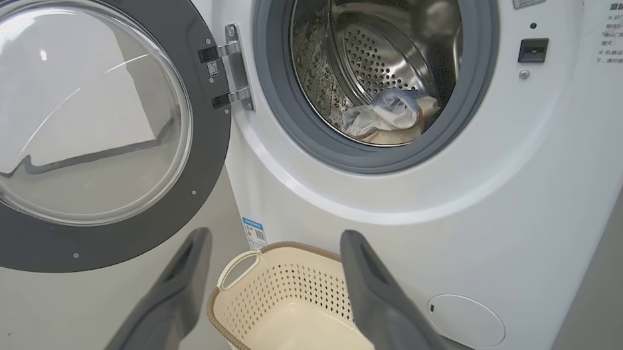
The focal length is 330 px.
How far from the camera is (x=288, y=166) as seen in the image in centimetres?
57.0

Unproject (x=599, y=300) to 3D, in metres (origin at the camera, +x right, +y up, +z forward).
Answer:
(0.484, -0.213, 0.591)

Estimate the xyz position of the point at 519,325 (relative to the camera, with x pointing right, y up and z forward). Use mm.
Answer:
(267, -196, 447)

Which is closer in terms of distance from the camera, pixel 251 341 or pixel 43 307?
pixel 251 341

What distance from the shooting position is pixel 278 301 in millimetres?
630

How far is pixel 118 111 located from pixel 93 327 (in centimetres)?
52.4

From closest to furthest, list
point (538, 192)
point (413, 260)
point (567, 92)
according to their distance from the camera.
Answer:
point (567, 92), point (538, 192), point (413, 260)

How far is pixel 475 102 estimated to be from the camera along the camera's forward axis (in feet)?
1.219

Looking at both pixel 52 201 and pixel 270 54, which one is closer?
pixel 52 201

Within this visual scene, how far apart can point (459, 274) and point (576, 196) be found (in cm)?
17.4

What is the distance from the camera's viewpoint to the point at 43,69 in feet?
1.083

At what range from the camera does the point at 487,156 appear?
0.387 meters

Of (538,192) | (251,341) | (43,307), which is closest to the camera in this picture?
(538,192)

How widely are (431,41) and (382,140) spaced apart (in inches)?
10.58

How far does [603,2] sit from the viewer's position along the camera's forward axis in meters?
0.269

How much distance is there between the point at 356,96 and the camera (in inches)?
29.50

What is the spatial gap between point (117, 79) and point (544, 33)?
45.7 centimetres

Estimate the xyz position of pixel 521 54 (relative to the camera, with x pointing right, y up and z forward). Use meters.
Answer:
(0.191, 0.111, 0.325)

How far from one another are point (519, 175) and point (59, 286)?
1.001m

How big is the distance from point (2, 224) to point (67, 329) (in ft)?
1.423

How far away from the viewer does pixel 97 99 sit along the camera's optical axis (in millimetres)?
378

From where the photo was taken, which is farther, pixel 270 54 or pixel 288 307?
pixel 288 307

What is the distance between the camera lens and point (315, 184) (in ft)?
1.830
